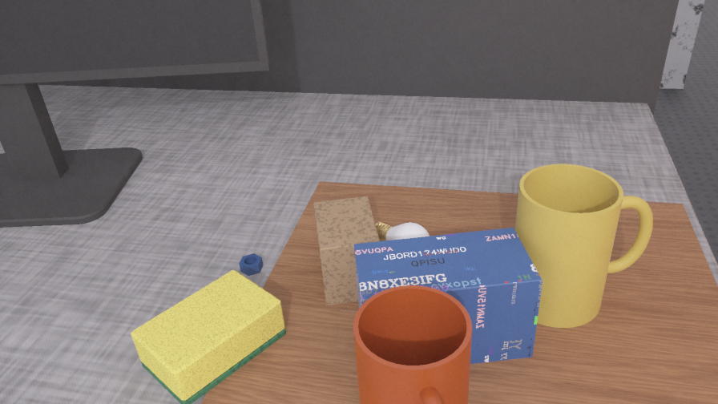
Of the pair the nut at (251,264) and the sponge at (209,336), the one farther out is the nut.
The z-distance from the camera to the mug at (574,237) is 433 mm.
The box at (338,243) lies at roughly 492 mm from the camera.
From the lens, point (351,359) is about 466 mm away.
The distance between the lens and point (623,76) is 823 mm.
